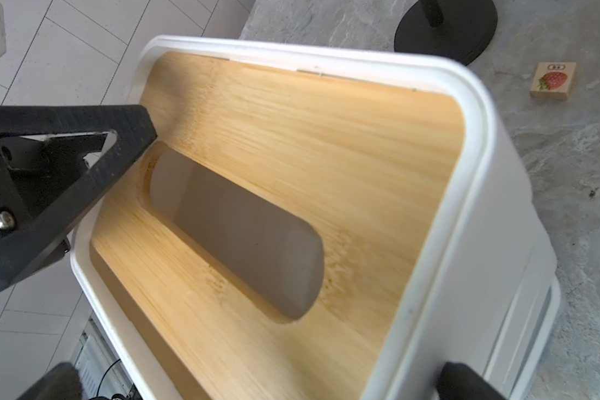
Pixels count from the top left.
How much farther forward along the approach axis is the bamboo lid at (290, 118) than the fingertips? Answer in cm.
about 6.0 cm
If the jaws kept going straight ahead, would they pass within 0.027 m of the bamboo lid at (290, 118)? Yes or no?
no
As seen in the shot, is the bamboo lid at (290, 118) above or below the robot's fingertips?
above
